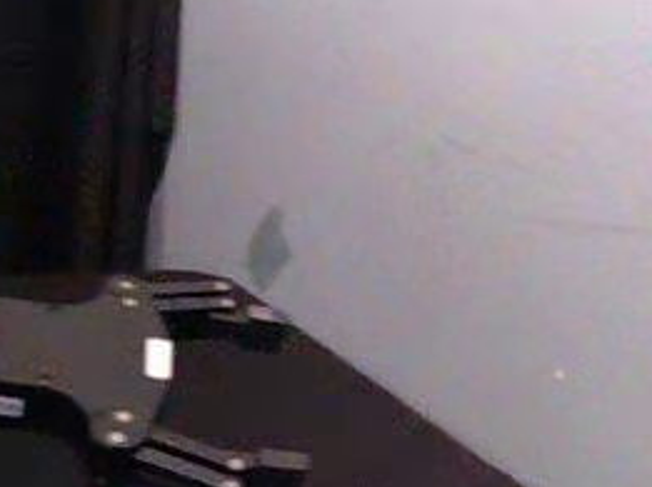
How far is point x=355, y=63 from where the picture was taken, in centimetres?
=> 73.8 centimetres
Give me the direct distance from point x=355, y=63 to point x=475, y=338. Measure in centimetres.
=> 23.0 centimetres
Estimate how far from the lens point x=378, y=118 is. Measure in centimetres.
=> 71.7 centimetres
